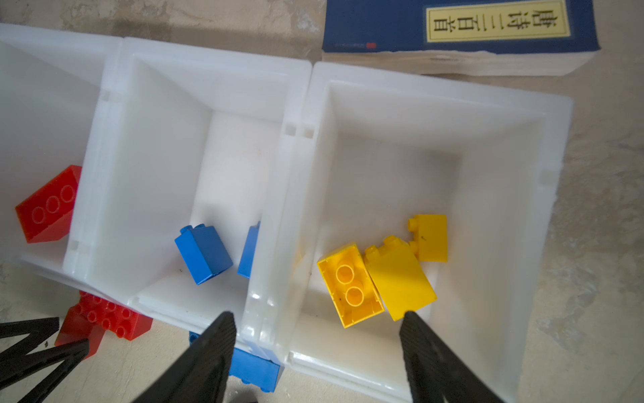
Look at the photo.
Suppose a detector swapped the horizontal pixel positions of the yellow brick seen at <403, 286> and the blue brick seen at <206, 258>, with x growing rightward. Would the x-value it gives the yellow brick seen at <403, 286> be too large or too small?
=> too small
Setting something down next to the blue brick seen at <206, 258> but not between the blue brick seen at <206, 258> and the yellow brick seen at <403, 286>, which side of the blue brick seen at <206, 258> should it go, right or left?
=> left
